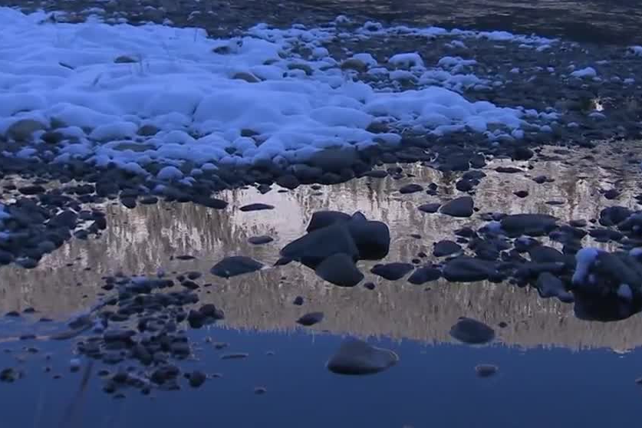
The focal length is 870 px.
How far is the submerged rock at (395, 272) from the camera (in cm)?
489.5
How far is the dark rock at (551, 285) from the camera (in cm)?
464.5
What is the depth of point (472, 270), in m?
4.812
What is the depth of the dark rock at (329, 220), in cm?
546.5
